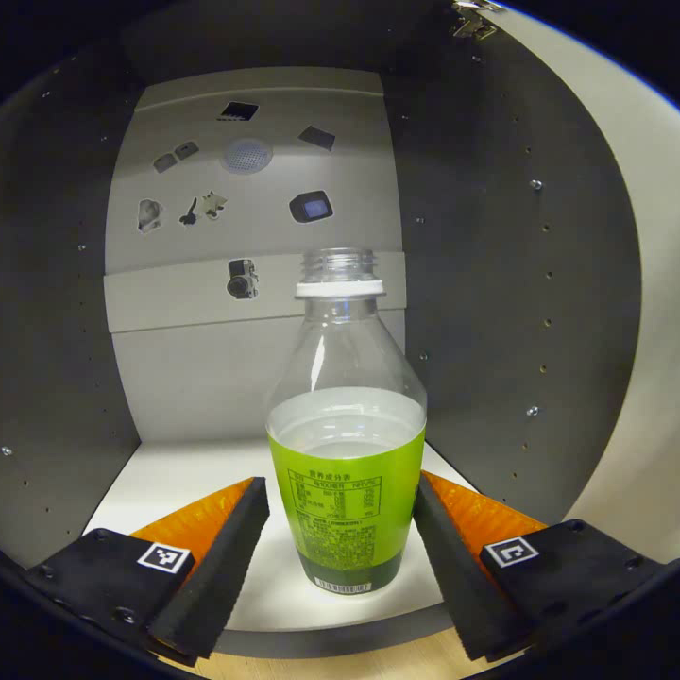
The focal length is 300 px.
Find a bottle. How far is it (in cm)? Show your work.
Position in the image: (349, 398)
Edge pixels: (266, 415), (425, 426)
Apparent span = √((425 - 266)² + (426 - 415)²) = 159 px
True span ≈ 5.6 cm
Distance = focal length × true span / apparent span = 300 × 5.6 / 159 = 10.6 cm
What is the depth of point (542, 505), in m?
0.138
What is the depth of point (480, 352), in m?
0.215
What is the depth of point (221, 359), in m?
0.315
